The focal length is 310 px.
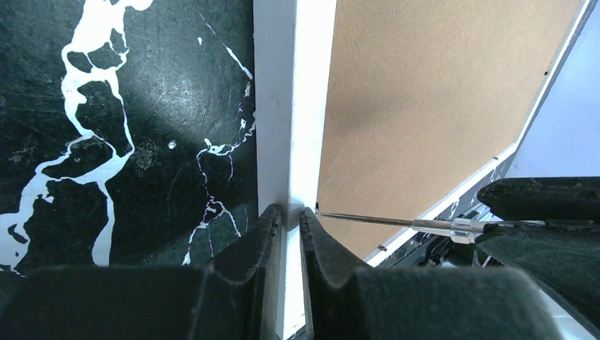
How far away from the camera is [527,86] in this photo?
0.347 metres

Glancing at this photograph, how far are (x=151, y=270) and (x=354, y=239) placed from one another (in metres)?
0.197

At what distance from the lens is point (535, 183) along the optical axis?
0.101 meters

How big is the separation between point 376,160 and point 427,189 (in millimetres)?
116

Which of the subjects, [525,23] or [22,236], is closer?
[22,236]

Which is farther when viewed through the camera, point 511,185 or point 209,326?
point 511,185

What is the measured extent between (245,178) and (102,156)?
62 millimetres

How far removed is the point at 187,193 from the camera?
0.130 meters

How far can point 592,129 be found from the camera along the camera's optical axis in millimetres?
578

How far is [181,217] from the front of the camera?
0.438 feet

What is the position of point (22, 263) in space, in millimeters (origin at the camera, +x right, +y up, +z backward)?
(-89, -30, -99)

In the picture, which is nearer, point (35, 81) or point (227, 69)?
point (35, 81)

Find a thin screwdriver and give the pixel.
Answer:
[453,228]

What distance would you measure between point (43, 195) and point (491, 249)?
146 mm

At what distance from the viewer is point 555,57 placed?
1.212ft

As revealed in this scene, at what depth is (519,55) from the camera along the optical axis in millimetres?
280

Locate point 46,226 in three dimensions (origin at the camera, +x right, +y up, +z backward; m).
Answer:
(-0.081, -0.017, -0.099)

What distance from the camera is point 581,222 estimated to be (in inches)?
3.61
